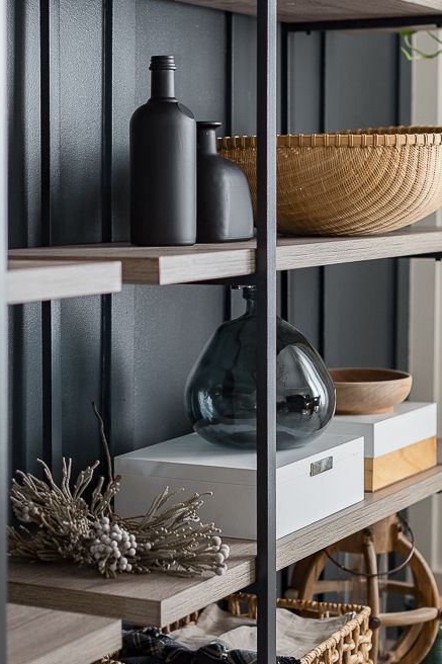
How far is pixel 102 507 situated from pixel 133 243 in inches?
14.2

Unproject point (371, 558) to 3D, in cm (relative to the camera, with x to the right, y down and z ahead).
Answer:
(27, 41, 250)

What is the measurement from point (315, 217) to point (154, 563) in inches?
24.9

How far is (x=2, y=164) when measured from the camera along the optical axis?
49.0 inches

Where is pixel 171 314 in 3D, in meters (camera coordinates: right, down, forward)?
(-0.08, -0.03, 2.31)

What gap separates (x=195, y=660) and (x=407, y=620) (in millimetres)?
638

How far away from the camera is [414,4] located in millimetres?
2318

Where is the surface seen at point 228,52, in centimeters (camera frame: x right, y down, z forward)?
(1, -50, 243)

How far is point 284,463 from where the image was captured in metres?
2.01

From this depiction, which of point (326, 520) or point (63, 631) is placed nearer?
point (63, 631)

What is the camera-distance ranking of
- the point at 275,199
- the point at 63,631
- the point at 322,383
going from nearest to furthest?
1. the point at 63,631
2. the point at 275,199
3. the point at 322,383

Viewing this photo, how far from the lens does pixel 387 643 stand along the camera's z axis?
3.13 m

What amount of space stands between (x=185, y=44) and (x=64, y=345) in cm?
61

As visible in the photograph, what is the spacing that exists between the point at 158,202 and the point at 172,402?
627mm

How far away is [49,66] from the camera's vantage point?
190cm

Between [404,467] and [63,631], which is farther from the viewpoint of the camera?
[404,467]

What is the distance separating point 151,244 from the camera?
180 cm

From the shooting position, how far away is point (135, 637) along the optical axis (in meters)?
2.08

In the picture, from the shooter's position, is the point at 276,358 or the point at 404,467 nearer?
the point at 276,358

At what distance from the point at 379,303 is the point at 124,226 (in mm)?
1193

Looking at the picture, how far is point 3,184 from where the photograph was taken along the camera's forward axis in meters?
1.25

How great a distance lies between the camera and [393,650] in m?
2.69

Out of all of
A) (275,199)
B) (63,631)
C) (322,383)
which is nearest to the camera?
(63,631)
